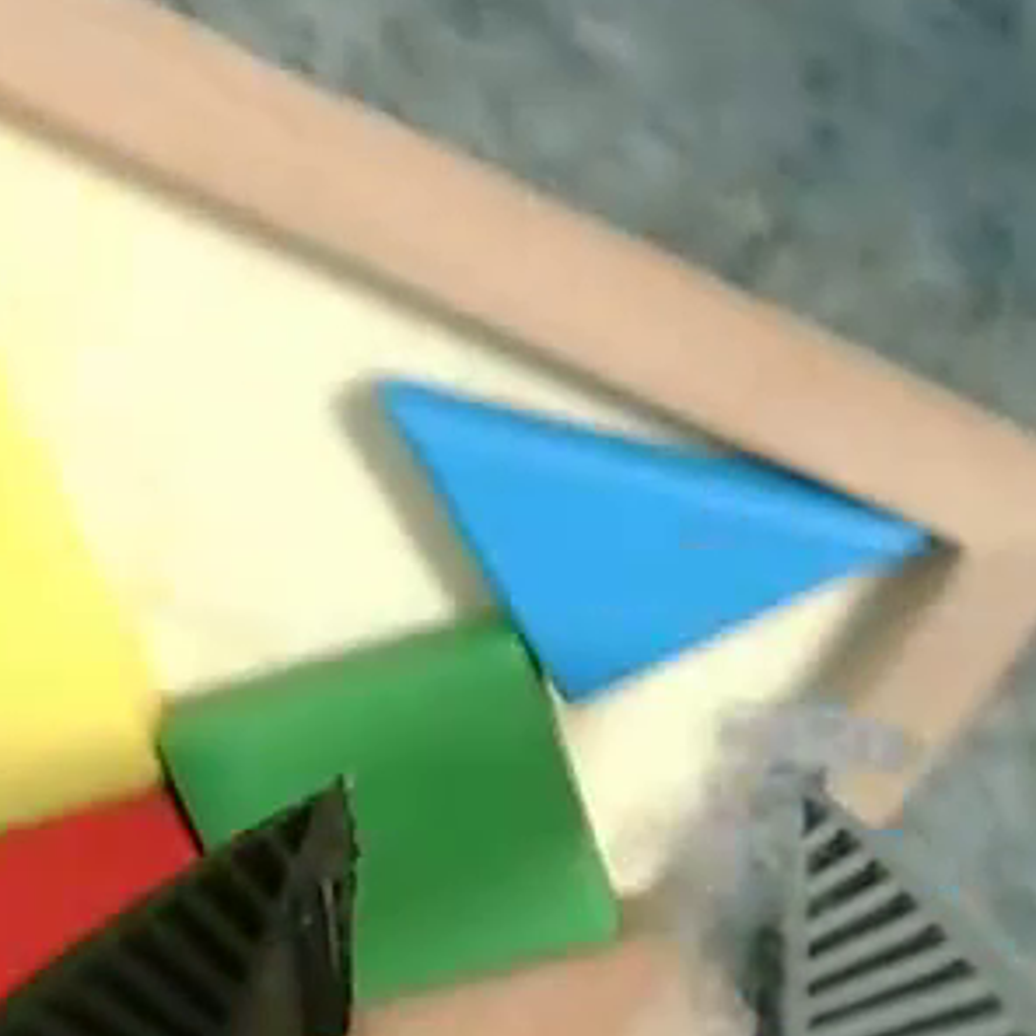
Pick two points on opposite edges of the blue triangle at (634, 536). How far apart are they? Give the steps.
Physical span ≈ 2.3 cm
Edge pixels: (601, 687), (655, 445)
Apparent span = √((655 − 601)² + (687 − 445)²) = 248 px
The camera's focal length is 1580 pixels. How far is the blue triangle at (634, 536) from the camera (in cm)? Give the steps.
Distance from the camera = focal length × physical span / apparent span = 1580 × 2.3 / 248 = 14.7 cm
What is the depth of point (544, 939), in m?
0.155
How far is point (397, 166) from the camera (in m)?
0.123
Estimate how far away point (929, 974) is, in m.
0.097
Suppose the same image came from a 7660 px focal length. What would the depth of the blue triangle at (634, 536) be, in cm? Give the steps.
Distance from the camera = focal length × physical span / apparent span = 7660 × 2.3 / 248 = 71.0 cm
